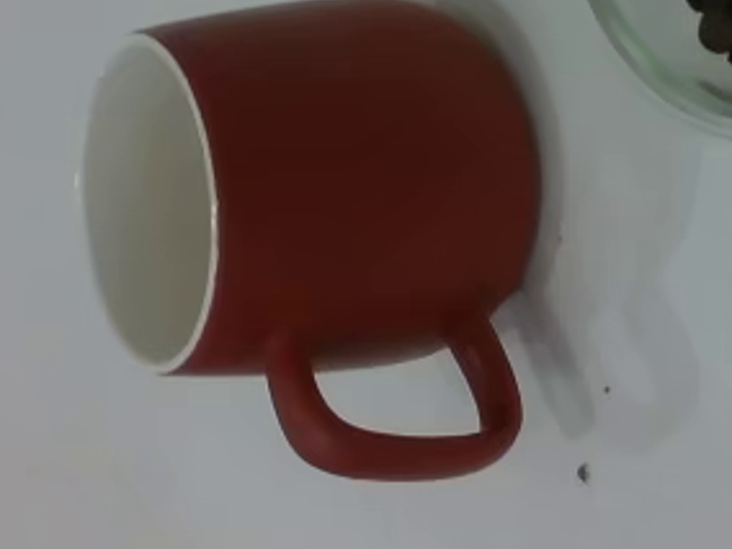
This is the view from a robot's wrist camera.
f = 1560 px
will need to grip the red cup @ (x=313, y=171), how wide is it
Approximately 10.9 centimeters.

